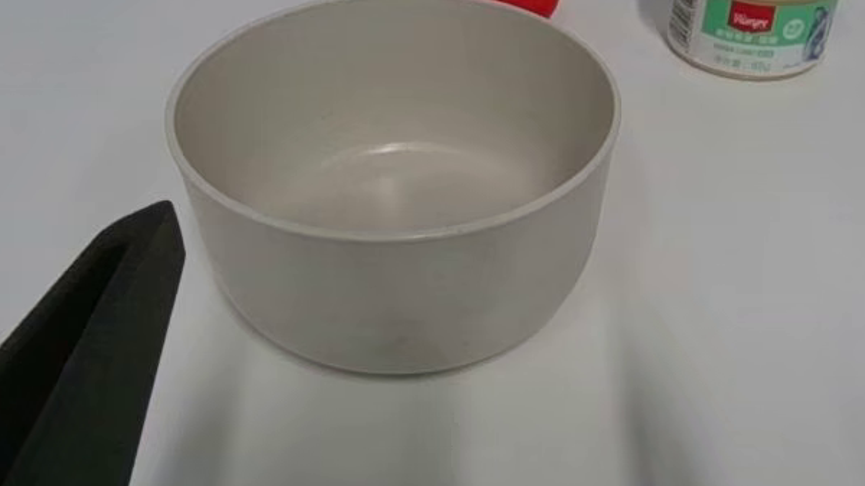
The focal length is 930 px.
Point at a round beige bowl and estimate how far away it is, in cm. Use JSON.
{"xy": [392, 127], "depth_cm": 29.7}
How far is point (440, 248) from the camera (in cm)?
19.8
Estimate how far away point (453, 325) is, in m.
0.220
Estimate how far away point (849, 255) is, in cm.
27.4
